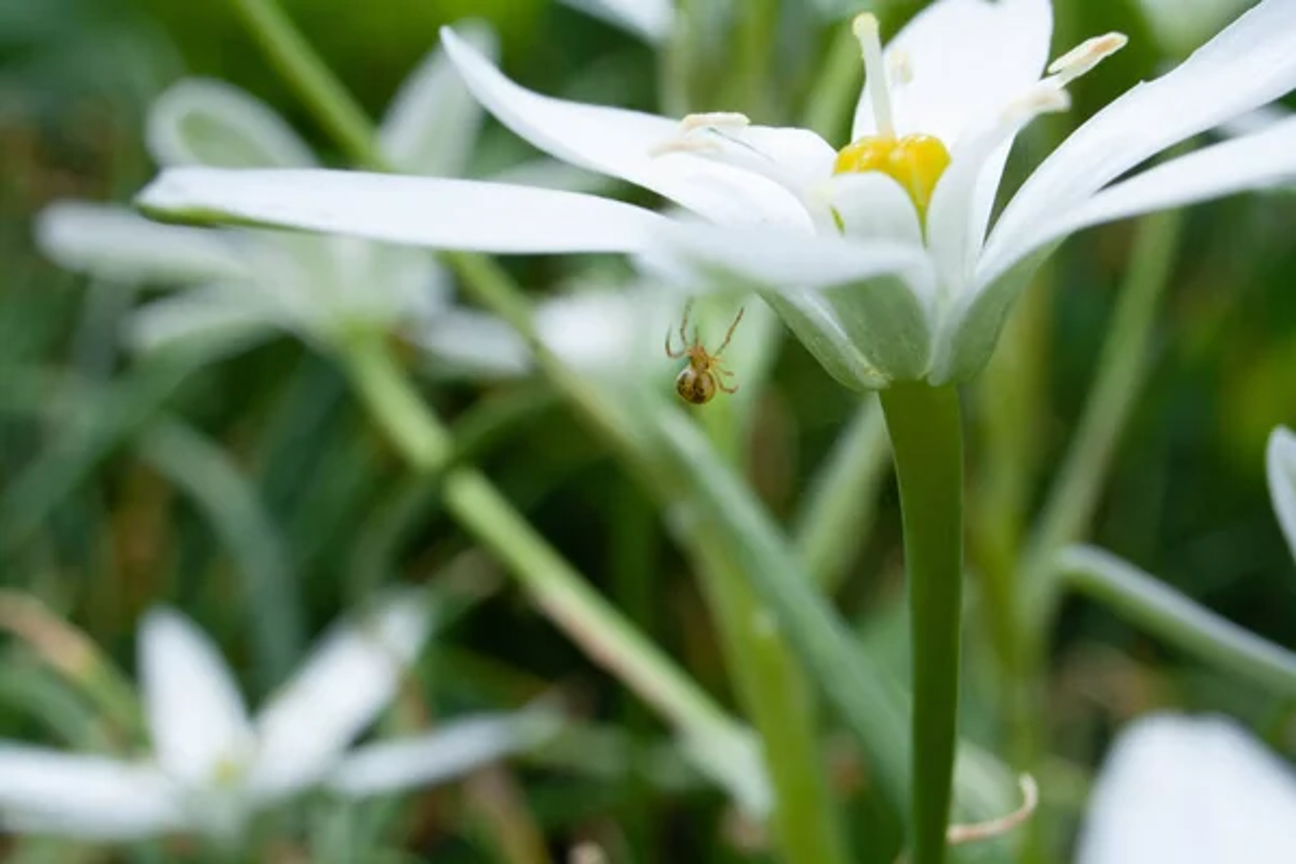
Which is farther away in this picture, the slender green stalk at [1081, 484] or the small spider at [700, 363]? Reply in plain English.
Farther: the slender green stalk
In the real world, how wide is the slender green stalk at [1081, 484] in cm? Reply in plain English.
Roughly 0.3 centimetres.
What's the green stem at [538, 560]'s width in cm? Reply in plain English.
Something like 0.3 centimetres.
Which lies at the greater depth: the white petal at [407, 208] or the white flower in background at [279, 262]? Reply in plain English.
The white flower in background lies farther out.
How long would the white petal at [407, 208] be if I held it up to a ruler in cm? Reply in plain English.
1.8 centimetres end to end.
